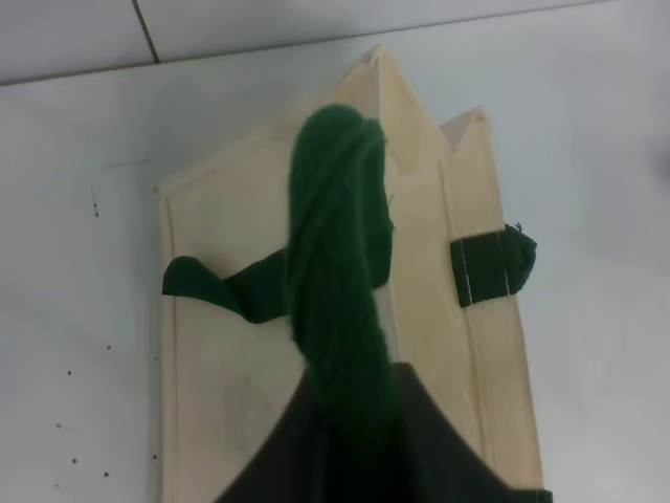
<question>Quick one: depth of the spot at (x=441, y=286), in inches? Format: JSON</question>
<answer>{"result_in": 18}</answer>
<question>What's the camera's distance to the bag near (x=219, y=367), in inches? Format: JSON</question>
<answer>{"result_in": 18}</answer>
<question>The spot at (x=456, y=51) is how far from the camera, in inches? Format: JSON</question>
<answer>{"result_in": 21}</answer>
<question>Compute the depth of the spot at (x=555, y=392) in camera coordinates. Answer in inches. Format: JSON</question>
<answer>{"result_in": 19}</answer>
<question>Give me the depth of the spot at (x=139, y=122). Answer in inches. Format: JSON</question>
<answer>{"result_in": 20}</answer>
